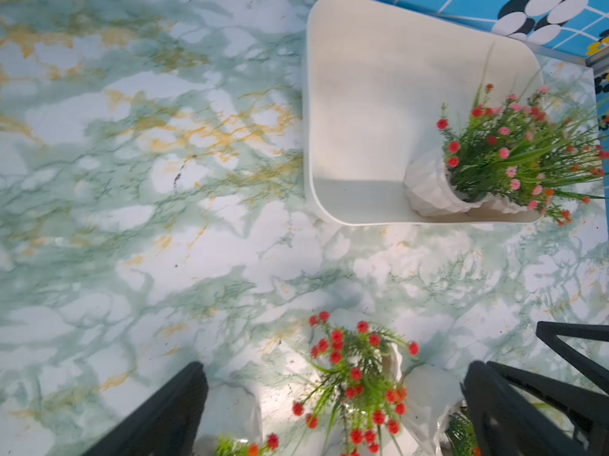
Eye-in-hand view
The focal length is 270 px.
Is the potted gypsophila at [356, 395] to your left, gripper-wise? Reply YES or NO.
NO
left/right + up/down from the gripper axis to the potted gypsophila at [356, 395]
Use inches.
Right: 0.9in, down: 5.2in
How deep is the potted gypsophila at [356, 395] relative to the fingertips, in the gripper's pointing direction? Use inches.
Approximately 3.0in
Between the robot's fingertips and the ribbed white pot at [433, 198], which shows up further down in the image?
The robot's fingertips
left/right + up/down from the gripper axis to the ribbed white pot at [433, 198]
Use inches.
Right: 5.4in, down: 1.6in
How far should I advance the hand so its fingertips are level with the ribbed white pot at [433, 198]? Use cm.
Approximately 26.7cm
